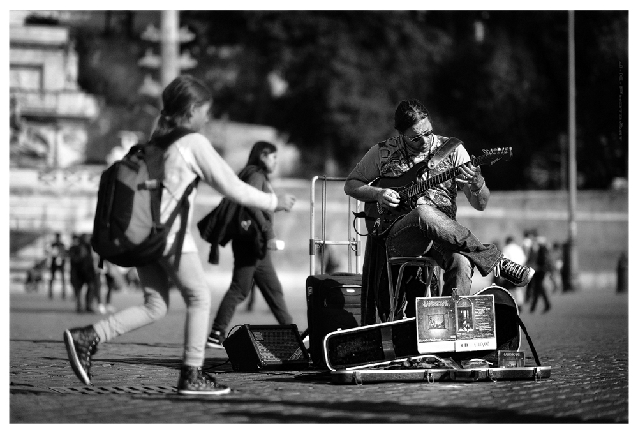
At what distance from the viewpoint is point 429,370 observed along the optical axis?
470 inches

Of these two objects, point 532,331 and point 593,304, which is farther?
point 593,304

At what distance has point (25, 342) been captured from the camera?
20.1 m

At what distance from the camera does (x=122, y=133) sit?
79.7 m

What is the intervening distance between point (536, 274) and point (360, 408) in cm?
2700

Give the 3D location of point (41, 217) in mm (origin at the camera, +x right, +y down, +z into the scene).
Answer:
(-9480, 33, 61187)

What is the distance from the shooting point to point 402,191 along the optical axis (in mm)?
12805

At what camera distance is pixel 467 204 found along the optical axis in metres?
66.5

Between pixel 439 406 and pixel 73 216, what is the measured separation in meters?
52.7

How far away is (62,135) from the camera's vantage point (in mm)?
67687

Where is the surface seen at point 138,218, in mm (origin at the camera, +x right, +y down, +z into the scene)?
(-1059, 9, 10500)

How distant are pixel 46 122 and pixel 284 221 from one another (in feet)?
33.2

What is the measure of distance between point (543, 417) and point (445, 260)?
3.23 m

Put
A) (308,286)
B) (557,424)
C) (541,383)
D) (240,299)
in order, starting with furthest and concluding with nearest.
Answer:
(240,299), (308,286), (541,383), (557,424)

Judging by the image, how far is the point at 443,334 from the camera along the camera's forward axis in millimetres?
12117

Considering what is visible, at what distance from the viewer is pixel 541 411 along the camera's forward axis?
962cm

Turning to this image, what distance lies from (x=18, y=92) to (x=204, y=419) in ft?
190

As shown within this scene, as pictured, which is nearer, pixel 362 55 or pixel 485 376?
pixel 485 376

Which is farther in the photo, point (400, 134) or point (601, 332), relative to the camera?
point (601, 332)

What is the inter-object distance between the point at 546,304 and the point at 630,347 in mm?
22302

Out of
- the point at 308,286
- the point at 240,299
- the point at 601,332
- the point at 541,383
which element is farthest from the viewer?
the point at 601,332

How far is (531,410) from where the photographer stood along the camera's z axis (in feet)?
31.9

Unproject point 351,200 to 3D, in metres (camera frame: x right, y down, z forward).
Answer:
(0.32, -0.16, 17.31)
